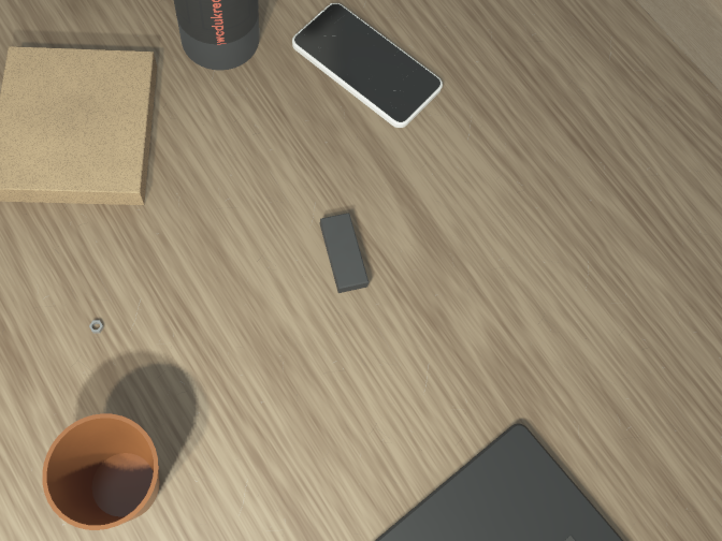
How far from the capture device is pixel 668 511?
65.4 centimetres

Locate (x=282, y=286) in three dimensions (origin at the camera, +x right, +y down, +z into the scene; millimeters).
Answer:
(-68, 13, 691)

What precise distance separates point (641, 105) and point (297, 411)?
17.67 inches

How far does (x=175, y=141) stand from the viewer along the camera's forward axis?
2.401 ft

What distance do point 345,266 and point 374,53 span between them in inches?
8.94

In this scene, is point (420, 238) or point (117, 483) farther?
point (420, 238)

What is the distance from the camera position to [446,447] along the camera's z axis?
0.655 m

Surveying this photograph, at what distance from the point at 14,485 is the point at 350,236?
0.337m

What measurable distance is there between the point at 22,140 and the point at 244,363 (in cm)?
27.8

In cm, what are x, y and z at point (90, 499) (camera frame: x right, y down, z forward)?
(-20.5, 17.4, 60.1)

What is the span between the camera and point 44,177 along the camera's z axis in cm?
67.9

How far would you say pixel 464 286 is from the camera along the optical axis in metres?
0.707

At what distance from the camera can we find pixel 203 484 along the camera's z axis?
2.053 ft

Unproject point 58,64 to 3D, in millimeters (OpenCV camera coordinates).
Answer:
(-275, -187, 720)

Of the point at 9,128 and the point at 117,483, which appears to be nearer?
the point at 117,483

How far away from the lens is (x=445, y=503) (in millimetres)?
627

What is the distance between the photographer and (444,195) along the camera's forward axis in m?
0.738

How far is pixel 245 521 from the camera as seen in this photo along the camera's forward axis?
24.37 inches

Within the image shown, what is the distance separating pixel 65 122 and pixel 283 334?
27.0 cm

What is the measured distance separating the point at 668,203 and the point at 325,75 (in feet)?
1.128
